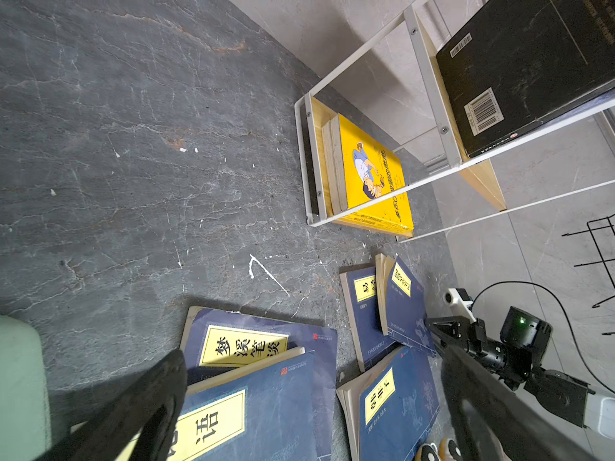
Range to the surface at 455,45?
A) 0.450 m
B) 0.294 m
B

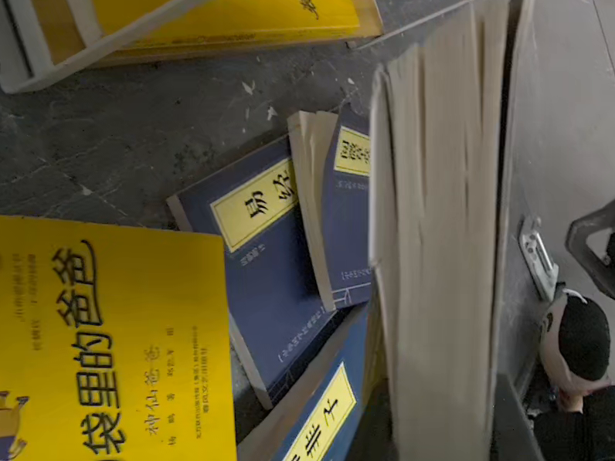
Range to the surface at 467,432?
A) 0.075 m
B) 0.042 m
A

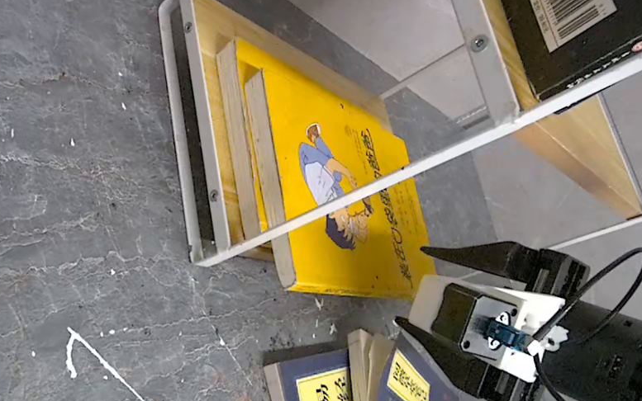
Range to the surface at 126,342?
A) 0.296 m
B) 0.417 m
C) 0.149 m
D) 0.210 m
A

